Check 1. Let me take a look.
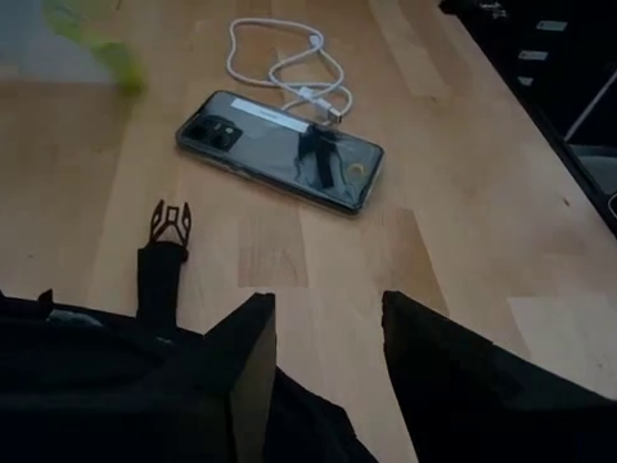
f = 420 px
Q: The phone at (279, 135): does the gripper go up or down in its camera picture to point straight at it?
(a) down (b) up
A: b
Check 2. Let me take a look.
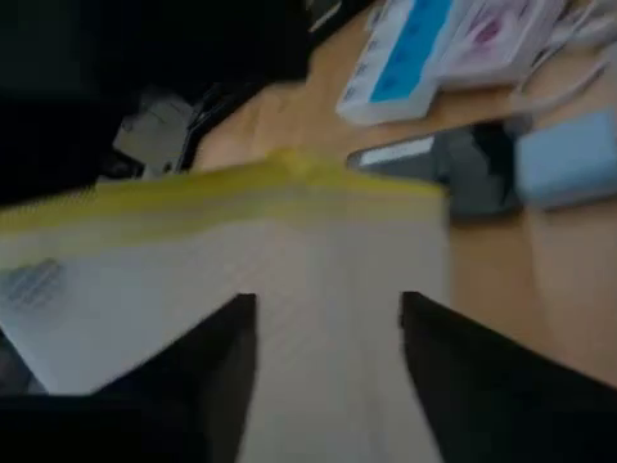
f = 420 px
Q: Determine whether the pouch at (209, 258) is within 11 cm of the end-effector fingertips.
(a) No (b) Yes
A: b
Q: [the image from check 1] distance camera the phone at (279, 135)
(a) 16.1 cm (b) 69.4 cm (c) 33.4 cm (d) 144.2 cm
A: c
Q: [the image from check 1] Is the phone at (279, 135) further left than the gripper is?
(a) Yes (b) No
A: a
